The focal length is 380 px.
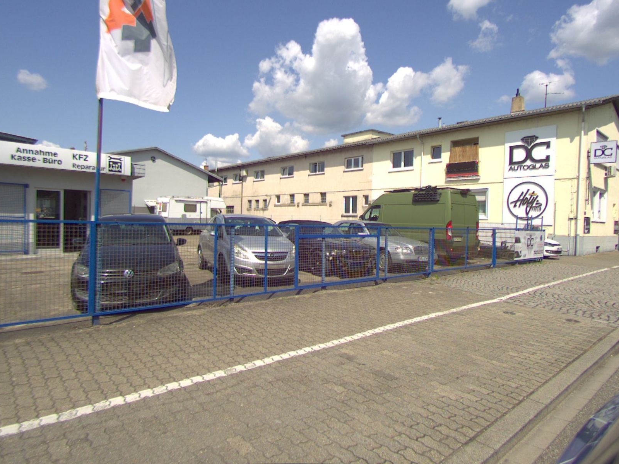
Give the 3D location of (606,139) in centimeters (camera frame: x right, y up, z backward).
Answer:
(1630, 494, -2177)

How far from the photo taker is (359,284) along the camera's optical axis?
8.41 meters

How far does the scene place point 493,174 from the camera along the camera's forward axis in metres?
22.7

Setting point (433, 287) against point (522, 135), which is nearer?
point (433, 287)

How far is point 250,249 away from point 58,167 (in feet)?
26.5

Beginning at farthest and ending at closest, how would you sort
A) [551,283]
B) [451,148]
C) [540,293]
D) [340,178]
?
[340,178], [451,148], [551,283], [540,293]

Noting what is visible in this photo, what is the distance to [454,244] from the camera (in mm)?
12689

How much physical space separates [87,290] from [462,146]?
23325 mm

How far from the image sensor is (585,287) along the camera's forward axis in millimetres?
9312

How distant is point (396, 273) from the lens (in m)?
10.5

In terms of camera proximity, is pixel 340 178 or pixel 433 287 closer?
pixel 433 287

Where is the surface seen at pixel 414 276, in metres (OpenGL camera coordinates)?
(2.70, -1.11, -10.02)

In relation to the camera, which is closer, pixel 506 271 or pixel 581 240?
pixel 506 271

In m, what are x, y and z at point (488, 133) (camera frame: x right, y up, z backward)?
(10.48, 5.55, -22.96)

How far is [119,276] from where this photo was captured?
4925 millimetres

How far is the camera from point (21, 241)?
11608 millimetres

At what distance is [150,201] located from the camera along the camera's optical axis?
3305 cm

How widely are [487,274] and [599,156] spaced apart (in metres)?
13.2

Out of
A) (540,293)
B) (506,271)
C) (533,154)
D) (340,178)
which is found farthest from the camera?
(340,178)

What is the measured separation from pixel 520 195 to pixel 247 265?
63.1 feet

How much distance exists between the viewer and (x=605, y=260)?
1734 centimetres

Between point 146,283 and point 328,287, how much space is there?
366 centimetres

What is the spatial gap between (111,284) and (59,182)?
955 centimetres
